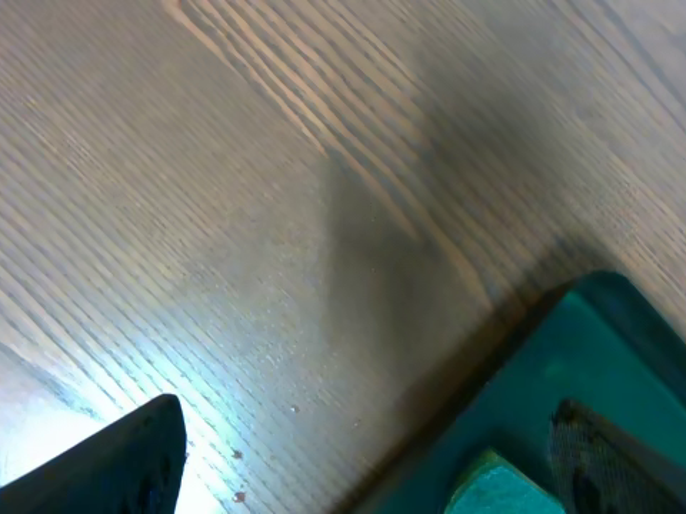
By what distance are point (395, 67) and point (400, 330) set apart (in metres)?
0.16

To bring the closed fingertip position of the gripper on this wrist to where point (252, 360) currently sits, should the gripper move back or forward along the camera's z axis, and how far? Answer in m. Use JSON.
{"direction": "forward", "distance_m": 0.161}

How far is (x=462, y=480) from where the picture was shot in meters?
0.24

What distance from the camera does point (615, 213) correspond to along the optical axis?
29.5 cm

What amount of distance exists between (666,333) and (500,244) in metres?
0.10

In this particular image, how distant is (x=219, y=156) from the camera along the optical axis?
0.27 m

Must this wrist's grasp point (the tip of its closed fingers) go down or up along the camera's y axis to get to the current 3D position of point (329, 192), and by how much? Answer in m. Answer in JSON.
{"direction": "up", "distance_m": 0.072}

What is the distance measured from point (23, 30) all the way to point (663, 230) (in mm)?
408

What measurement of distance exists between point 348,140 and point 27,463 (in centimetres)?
23.9

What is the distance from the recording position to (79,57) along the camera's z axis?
0.874 feet

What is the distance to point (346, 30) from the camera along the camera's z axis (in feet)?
0.95

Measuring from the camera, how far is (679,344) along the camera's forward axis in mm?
249

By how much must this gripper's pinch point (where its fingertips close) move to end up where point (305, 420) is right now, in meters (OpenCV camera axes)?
(-0.025, 0.056, 0.160)

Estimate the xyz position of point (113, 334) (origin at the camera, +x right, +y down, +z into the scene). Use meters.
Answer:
(-0.120, 0.041, 0.250)

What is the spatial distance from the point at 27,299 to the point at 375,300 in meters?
0.18

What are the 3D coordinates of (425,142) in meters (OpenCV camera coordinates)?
(0.051, -0.071, 0.285)

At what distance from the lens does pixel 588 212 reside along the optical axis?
293 millimetres

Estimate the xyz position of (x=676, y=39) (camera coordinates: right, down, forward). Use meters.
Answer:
(0.241, -0.157, 0.319)

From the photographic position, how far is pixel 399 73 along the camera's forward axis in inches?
11.39

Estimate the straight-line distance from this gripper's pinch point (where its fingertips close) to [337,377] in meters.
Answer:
0.17

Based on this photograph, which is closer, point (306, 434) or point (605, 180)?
point (306, 434)

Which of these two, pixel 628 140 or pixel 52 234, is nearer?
pixel 52 234

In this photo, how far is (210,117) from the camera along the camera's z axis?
0.889ft

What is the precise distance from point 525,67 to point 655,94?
0.10m
